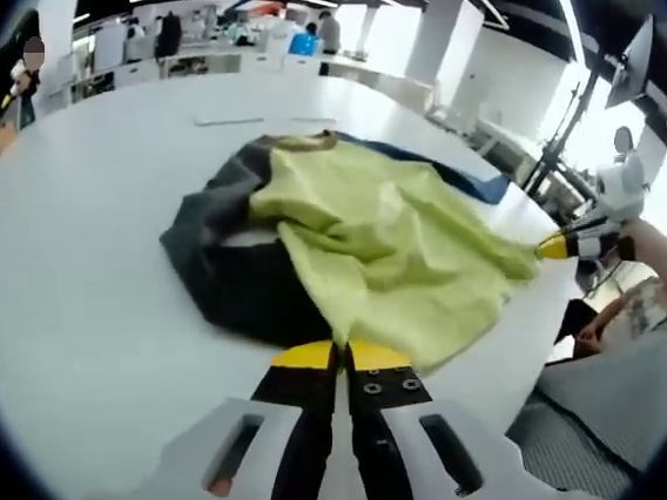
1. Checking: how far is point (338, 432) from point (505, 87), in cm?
Approximately 486.6 cm.
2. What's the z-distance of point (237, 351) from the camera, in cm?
Around 15.9 cm.
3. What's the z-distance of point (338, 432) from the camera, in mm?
It's about 130 mm away.
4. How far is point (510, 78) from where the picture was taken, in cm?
Close to 263.6 cm.
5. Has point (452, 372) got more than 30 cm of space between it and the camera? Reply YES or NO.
NO
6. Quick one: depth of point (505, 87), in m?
2.788 m.
